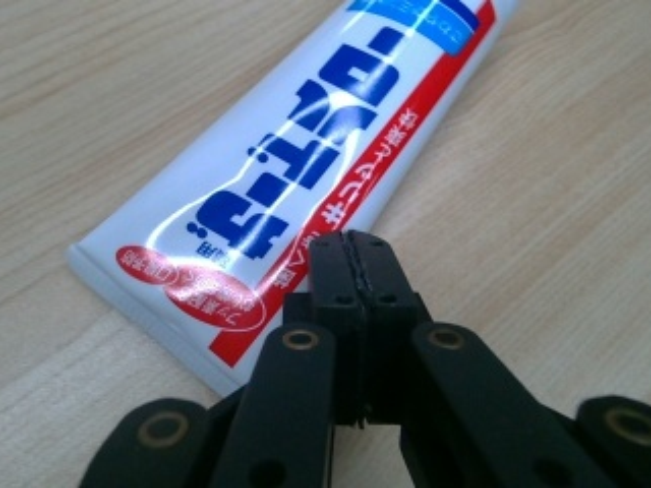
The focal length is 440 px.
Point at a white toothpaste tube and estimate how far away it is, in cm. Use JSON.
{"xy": [287, 175], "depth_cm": 12.2}
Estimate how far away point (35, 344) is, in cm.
11.0
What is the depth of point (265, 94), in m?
0.132
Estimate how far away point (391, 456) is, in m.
0.112
